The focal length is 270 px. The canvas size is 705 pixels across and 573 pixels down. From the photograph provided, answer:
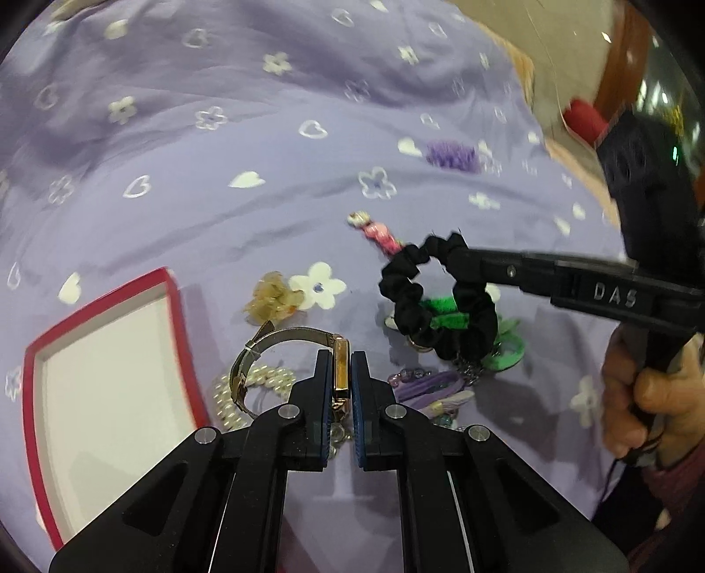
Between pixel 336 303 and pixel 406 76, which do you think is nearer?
pixel 336 303

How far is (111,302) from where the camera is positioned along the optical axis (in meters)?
0.170

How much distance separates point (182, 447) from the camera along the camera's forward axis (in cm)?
5.8

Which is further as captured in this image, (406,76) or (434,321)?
(406,76)

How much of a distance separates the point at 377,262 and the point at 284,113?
0.914 ft

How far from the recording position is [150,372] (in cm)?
16.0

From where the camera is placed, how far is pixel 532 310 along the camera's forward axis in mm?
206

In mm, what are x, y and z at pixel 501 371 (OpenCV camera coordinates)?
(124, 63, 176)

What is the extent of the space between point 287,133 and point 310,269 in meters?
0.223

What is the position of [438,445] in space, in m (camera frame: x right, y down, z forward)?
(0.027, 0.043, 0.063)

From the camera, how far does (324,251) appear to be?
0.228 meters

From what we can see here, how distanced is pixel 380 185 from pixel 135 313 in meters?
0.275

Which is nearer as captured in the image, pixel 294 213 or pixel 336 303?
pixel 336 303

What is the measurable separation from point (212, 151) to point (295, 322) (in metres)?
0.245

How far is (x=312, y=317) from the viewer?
0.196 m

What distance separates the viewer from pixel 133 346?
0.169 metres

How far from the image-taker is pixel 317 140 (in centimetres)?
32.2

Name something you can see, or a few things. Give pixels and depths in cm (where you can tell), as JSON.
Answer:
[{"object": "red tray", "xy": [110, 353], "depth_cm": 16.3}, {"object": "black scrunchie", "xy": [423, 300]}, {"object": "gold watch", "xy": [340, 368], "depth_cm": 11.2}, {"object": "purple bedspread", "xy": [185, 146], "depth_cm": 27.4}, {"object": "pearl bracelet", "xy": [260, 381]}]
